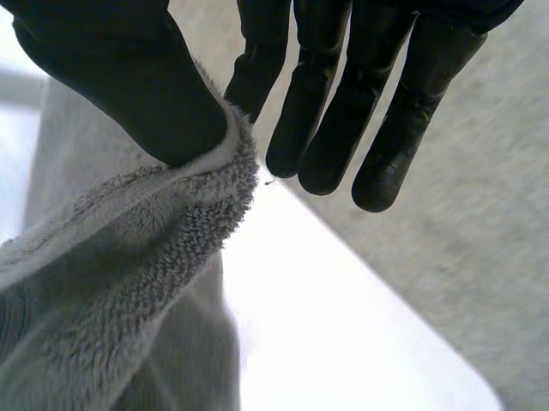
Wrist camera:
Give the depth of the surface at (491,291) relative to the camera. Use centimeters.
That's 65.2 cm.
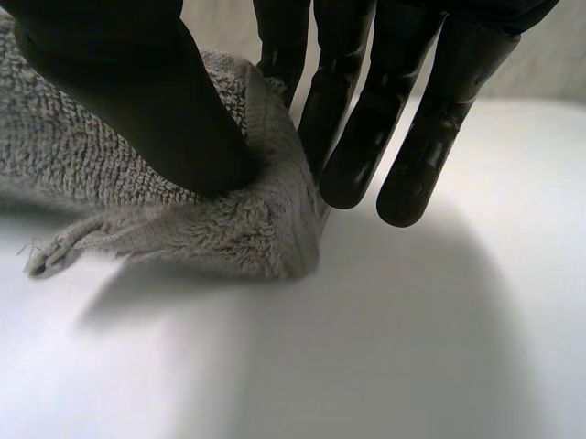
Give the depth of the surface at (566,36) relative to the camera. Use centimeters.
That's 53.7 cm.
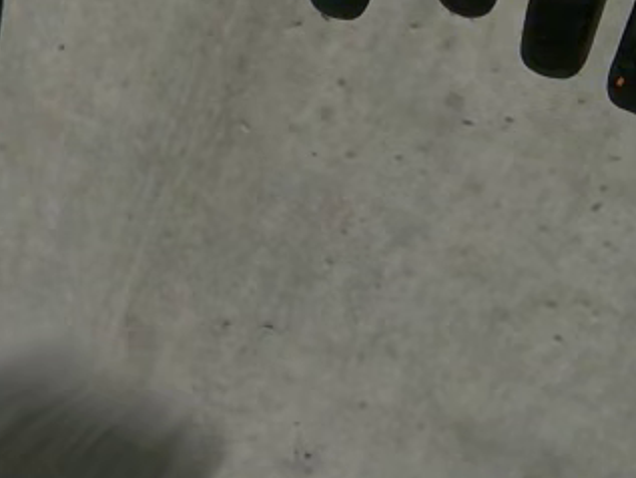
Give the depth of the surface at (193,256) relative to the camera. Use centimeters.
That's 69.6 cm.
